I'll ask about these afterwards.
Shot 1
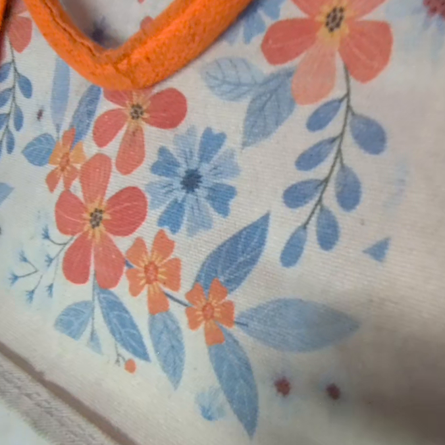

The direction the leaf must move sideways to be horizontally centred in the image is left.
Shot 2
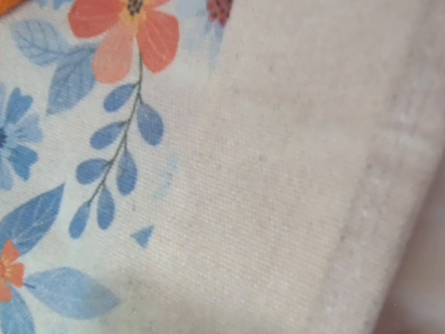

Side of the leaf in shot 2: left.
